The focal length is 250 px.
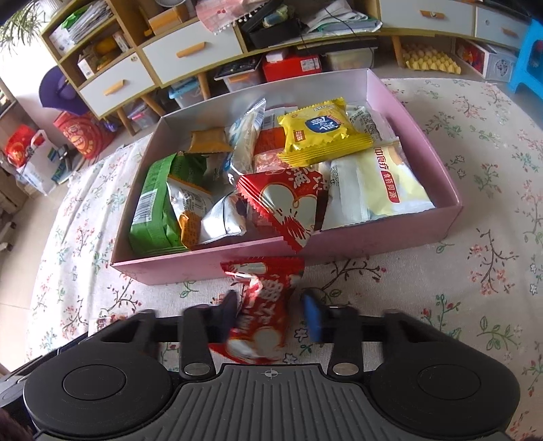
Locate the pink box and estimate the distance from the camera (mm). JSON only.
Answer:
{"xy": [390, 234], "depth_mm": 141}

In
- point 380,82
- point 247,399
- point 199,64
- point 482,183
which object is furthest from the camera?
point 199,64

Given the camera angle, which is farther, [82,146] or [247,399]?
[82,146]

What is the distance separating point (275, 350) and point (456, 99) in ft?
1.141

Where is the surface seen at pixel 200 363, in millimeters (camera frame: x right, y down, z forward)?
(-19, 35, 60)

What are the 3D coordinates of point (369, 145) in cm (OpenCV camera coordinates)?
(6.4, -5.9, 15.1)

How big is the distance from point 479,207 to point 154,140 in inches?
12.53

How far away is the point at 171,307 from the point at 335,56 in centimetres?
100.8

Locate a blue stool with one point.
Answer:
(525, 58)

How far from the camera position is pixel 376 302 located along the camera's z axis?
151 millimetres

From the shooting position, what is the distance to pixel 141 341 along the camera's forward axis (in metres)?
0.067

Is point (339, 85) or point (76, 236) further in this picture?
point (76, 236)

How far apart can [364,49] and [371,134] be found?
0.894 m

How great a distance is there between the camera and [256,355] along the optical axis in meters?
0.116

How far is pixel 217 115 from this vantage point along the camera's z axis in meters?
0.263

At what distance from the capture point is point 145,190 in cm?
19.4

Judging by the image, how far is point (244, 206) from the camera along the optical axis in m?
0.164

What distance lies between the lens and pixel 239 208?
0.160 m

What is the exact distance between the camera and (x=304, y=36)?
27.56 inches

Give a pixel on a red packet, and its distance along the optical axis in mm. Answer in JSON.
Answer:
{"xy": [288, 204], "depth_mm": 132}
